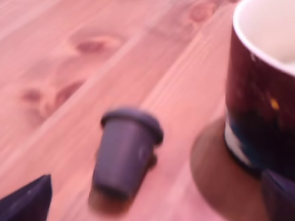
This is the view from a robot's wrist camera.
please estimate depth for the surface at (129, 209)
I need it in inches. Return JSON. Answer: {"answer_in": 7.0}
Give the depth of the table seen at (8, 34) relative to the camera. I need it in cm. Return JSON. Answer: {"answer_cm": 29.3}
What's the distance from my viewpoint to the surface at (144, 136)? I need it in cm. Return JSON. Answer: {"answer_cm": 18.0}
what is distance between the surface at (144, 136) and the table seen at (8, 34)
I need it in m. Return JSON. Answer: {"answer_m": 0.180}
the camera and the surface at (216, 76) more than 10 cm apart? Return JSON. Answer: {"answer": true}
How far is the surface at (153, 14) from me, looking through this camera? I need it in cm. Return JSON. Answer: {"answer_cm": 31.7}
